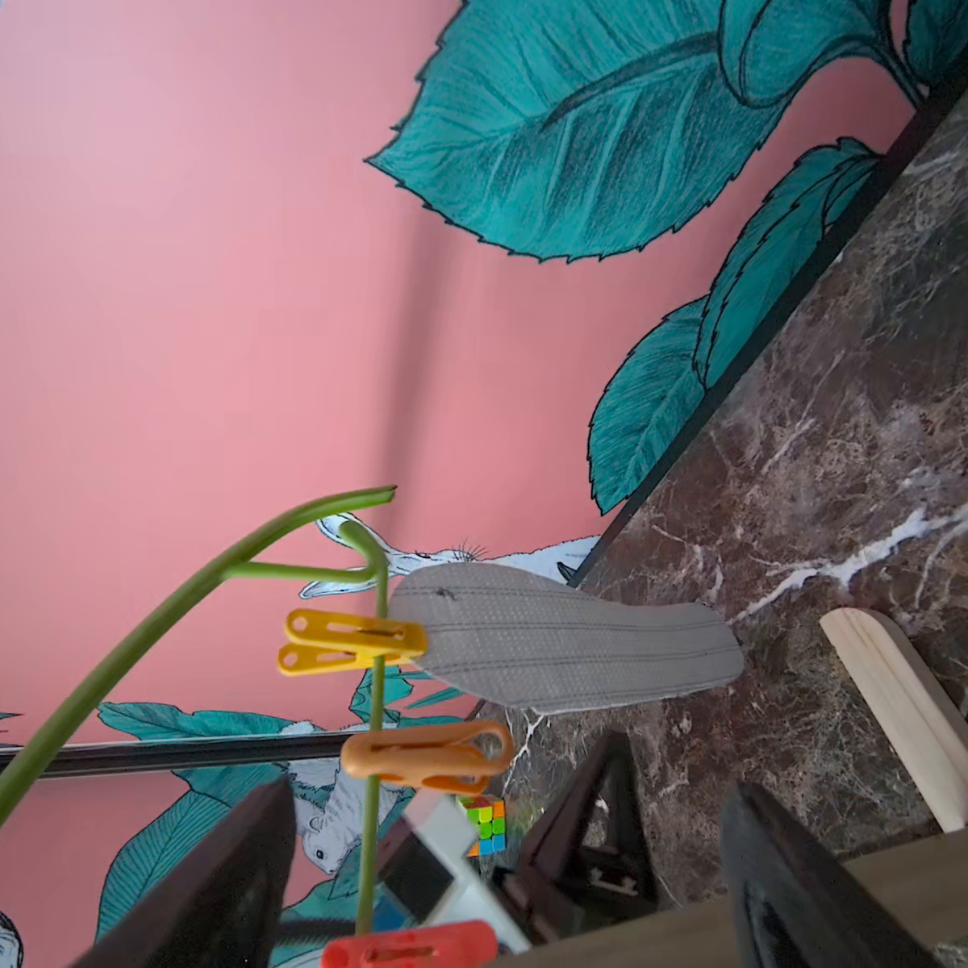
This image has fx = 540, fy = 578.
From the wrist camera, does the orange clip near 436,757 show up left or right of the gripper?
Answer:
Left.
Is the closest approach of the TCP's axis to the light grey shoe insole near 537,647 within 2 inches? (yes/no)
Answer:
No.
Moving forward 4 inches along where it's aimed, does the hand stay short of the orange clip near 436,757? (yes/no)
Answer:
No.
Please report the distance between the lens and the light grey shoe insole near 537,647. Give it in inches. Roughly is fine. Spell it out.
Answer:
Ten inches.
